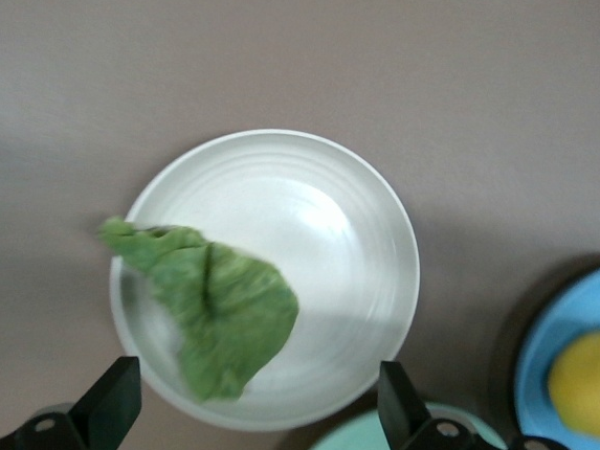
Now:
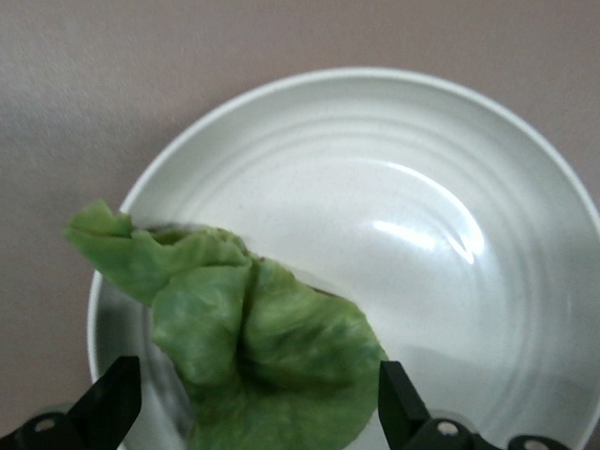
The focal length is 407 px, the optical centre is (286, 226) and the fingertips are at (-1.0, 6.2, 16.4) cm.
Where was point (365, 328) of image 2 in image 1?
[281, 278]
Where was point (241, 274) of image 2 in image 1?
[201, 252]
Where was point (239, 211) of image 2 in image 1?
[197, 214]
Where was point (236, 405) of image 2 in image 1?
[206, 330]
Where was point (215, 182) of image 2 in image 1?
[181, 198]
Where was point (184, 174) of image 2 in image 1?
[163, 196]
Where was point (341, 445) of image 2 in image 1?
[274, 352]
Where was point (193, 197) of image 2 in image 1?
[168, 208]
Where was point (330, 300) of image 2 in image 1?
[256, 262]
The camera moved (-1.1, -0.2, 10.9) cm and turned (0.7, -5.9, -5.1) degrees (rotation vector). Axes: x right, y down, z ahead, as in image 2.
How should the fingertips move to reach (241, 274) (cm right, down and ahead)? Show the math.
Match in image 1: (201, 252)
Lens distortion: small
Corrected for the turn = (201, 252) rotated by (-0.7, 5.9, 5.1) degrees = (242, 251)
Disparity in y = 251 − 274 = -23 px
Pixels from centre = 251 − 226 = 25 px
Depth = (focal length × move down − pixels from centre × move ahead) / disparity = (407 × (-0.2) − 25 × 10.9) / (-23) = (-81.4 − 272.5) / (-23) = -353.9 / (-23) = 15.4 cm
Right of the camera = (x − centre x) × depth / focal length = (241 − 286) × 15.4 / 407 = -1.7 cm
Down from the camera = (y − centre y) × depth / focal length = (274 − 226) × 15.4 / 407 = 1.8 cm
From the fingertips = (right, down, depth) − fingertips = (-1.7, 1.8, 15.4) − (-1.0, 6.2, 16.4) = (-0.7, -4.4, -1.0) cm
Would closing now pinch that exact spot? no
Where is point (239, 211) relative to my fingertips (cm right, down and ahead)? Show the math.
Match in image 1: (197, 214)
Lens distortion: small
Corrected for the turn = (197, 214) rotated by (-0.7, 5.9, 5.1) degrees = (241, 213)
Disparity in x = 241 − 239 = 2 px, too small to triangulate
Estimated depth ≈ 16.2 cm
Right of the camera = (x − centre x) × depth / focal length = (239 − 286) × 16.2 / 407 = -1.9 cm
Down from the camera = (y − centre y) × depth / focal length = (211 − 226) × 16.2 / 407 = -0.6 cm
From the fingertips = (right, down, depth) − fingertips = (-1.9, -0.6, 16.2) − (-1.0, 6.2, 16.4) = (-0.9, -6.8, -0.2) cm
Would closing now pinch that exact spot? no
